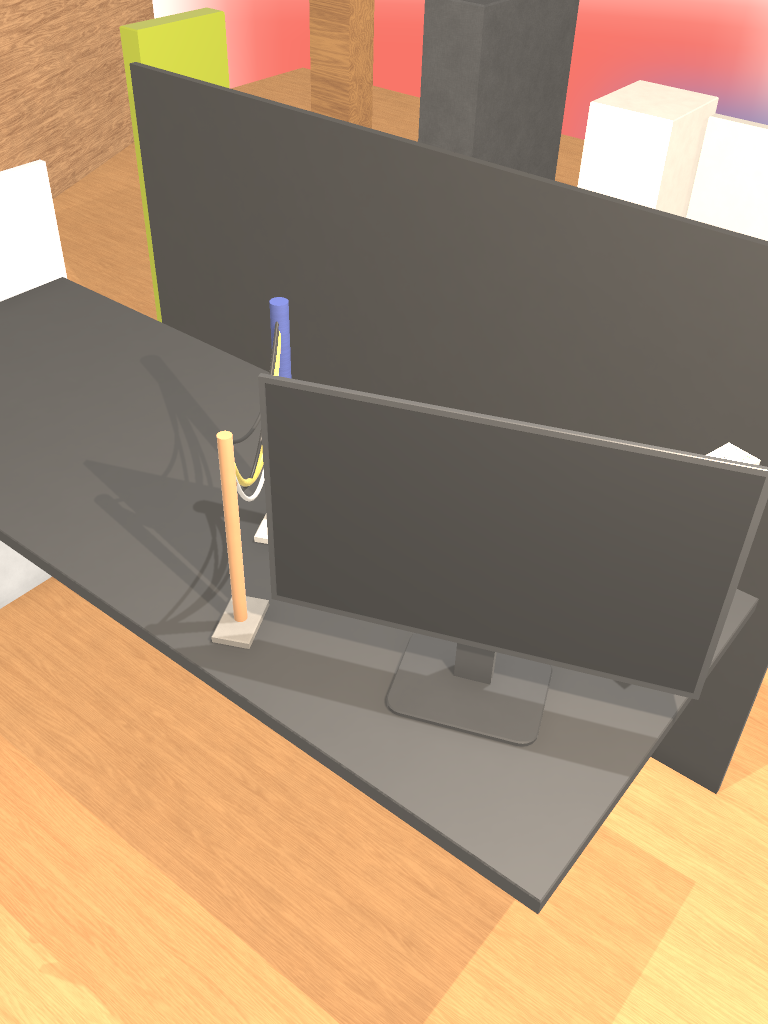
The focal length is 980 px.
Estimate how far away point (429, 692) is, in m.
1.418
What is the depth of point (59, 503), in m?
1.750
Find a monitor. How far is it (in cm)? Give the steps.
Pixel: (502, 548)
Endpoints: (268, 537), (724, 621)
Apparent size = √((724 - 268)² + (621 - 537)²) = 464 px
Physical size ≈ 61.2 cm
Distance = focal length × physical size / apparent size = 980 × 61.2 / 464 = 129.3 cm
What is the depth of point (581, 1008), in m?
1.929
